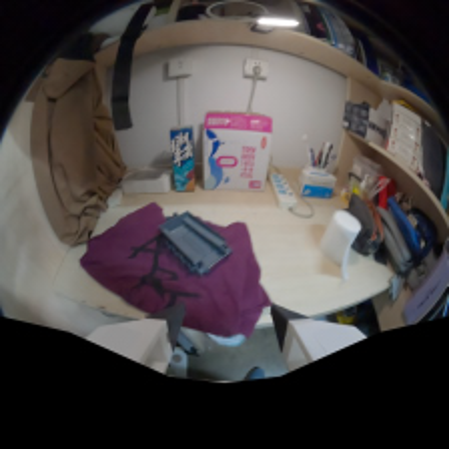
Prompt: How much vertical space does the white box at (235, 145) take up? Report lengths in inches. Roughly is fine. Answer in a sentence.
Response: As it sits, the white box at (235, 145) is 11 in tall.

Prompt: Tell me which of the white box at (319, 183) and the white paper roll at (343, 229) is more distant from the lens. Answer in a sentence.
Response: Out of the white box at (319, 183) and the white paper roll at (343, 229), the one further from the camera is the white box.

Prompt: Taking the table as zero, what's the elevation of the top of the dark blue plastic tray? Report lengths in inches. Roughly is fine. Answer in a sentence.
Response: The top of the dark blue plastic tray is 2 in above the table.

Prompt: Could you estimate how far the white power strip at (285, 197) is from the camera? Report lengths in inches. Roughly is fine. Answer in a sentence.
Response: In this image, the depth of the white power strip at (285, 197) is roughly 22 in.

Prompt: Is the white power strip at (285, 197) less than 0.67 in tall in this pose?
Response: no

